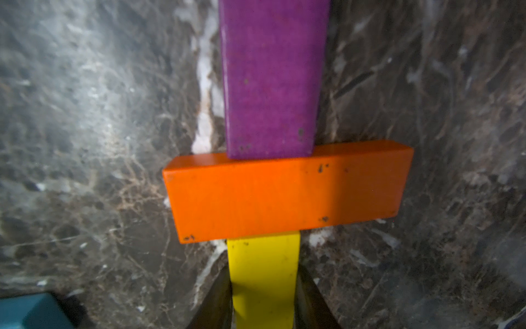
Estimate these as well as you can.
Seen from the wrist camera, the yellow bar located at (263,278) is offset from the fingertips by 1mm right.
